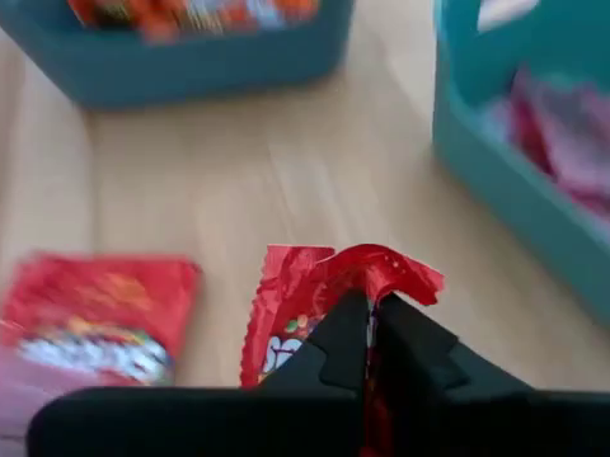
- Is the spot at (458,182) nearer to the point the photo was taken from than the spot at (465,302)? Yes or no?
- no
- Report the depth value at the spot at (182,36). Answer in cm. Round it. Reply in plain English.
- Maybe 22 cm.
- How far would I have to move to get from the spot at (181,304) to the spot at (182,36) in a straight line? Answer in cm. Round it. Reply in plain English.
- Straight line: 14 cm.
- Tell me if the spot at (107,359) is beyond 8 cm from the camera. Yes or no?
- yes
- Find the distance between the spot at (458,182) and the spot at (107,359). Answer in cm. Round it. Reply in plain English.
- Looks like 19 cm.
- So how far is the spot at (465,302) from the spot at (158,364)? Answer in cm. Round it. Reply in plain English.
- Close to 13 cm.
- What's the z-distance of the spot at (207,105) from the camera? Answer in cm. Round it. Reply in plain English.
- Around 26 cm.
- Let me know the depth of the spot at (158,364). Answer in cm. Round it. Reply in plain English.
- About 17 cm from the camera.
